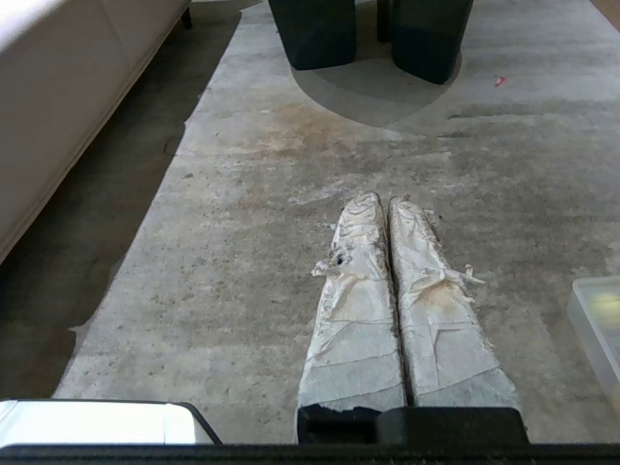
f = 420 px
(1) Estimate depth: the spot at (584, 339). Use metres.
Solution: Approx. 0.690 metres
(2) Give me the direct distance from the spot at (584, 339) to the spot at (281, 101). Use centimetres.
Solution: Approx. 107.3 centimetres
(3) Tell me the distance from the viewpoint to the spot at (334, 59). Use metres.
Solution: Approx. 1.443 metres
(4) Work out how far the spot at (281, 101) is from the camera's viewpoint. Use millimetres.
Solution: Approx. 1355 millimetres
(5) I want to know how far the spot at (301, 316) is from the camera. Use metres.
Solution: Approx. 0.822 metres
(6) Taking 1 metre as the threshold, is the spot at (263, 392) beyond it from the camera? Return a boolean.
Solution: False
